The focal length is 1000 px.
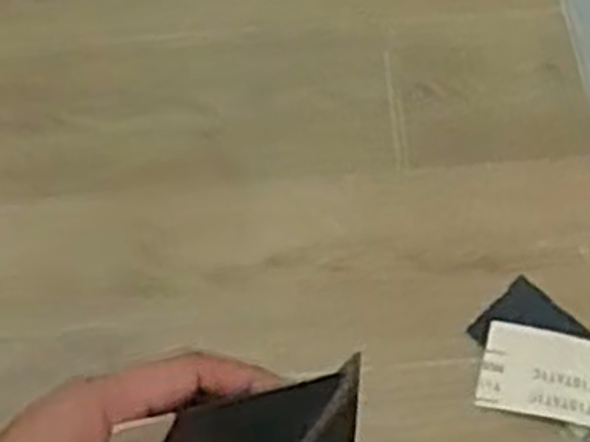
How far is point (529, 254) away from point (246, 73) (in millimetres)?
371

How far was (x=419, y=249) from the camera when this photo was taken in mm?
913

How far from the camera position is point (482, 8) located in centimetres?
109.3

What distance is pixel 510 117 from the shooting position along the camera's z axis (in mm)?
1006

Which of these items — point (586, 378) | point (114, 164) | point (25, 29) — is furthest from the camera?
point (25, 29)

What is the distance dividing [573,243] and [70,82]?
0.553 metres

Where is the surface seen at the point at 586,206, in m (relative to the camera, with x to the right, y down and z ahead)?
(0.278, -0.013, 0.935)

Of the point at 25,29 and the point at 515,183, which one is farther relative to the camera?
the point at 25,29

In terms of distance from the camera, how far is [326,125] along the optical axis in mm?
1034

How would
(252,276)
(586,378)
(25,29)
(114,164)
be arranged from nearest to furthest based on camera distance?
(586,378) → (252,276) → (114,164) → (25,29)

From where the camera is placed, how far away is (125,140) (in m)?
1.043

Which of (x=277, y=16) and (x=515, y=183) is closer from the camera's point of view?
(x=515, y=183)

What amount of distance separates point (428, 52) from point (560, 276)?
30.6 centimetres

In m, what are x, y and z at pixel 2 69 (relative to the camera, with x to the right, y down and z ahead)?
(-0.313, -0.164, 1.105)

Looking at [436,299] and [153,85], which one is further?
[153,85]

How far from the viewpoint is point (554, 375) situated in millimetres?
830

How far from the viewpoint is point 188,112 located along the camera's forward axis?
1.059m

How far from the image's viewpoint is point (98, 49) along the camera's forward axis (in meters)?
1.112

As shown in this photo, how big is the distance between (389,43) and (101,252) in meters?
0.387

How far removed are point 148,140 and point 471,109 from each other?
33.3cm

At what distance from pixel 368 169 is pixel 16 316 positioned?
1.150 feet

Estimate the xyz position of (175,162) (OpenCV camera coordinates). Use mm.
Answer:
(-120, -60, 1028)

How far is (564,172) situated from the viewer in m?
0.956
